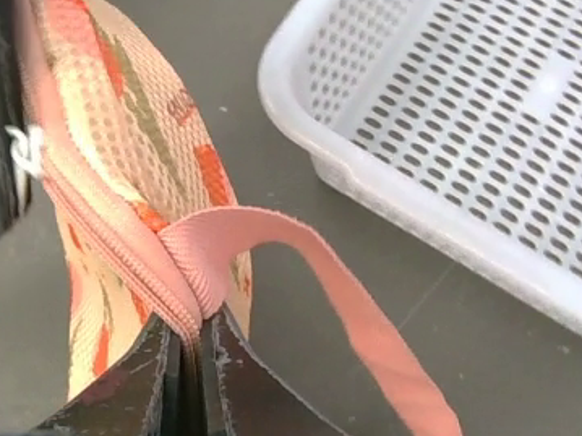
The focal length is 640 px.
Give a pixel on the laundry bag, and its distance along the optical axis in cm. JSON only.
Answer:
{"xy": [127, 141], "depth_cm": 13.0}

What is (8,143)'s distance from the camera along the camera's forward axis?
11.9cm

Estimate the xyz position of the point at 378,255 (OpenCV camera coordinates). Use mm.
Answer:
(49, 21, 372)

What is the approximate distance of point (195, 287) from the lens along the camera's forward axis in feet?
0.406

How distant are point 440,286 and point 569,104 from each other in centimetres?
14.9

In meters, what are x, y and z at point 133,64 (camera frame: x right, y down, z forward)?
(-0.036, -0.036, 0.144)

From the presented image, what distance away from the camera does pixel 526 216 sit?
38.6 cm

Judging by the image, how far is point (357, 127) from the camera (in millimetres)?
392

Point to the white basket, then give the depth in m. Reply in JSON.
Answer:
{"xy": [537, 93], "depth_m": 0.419}

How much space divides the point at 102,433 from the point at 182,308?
0.047m

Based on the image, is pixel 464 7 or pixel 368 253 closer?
pixel 368 253

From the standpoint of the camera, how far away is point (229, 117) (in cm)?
39.2

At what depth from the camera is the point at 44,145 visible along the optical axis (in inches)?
4.80

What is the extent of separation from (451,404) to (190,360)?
0.877 feet

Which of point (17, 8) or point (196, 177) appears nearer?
point (17, 8)

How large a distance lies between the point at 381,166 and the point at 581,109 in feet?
0.681

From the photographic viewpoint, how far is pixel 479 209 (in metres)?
0.383

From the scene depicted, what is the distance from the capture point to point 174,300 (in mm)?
119

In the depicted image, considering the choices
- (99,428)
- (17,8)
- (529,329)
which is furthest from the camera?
(529,329)
